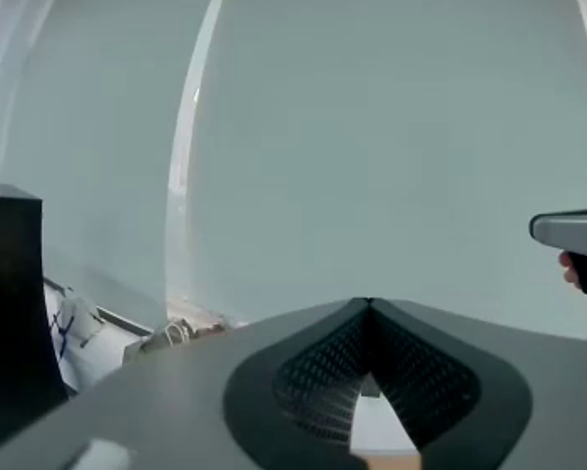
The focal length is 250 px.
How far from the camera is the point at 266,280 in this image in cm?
98.5

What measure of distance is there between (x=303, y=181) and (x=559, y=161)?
996mm

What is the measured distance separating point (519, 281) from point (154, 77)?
67.85 inches

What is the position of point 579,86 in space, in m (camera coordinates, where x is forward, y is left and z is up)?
(0.475, -1.149, 0.560)

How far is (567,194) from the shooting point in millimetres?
589

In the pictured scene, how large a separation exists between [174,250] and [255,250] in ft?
1.212

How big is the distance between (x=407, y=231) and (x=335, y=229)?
248 millimetres

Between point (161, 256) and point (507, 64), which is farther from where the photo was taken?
point (161, 256)

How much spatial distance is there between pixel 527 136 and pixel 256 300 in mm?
1208

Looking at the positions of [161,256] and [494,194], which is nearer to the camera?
[494,194]

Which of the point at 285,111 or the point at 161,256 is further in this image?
the point at 161,256

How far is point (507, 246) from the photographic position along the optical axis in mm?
698

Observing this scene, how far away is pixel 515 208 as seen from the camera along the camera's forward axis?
2.190 feet

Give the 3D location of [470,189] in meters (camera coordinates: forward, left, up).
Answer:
(0.709, -0.598, 0.133)

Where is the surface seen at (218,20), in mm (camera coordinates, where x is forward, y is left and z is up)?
(869, 390, 882)

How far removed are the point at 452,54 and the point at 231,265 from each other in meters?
1.171

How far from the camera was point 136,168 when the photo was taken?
1.055 meters

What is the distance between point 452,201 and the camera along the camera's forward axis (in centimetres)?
73.6

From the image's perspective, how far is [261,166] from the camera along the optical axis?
91.1 cm

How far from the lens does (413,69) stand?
691mm

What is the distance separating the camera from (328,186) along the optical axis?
85.3 cm
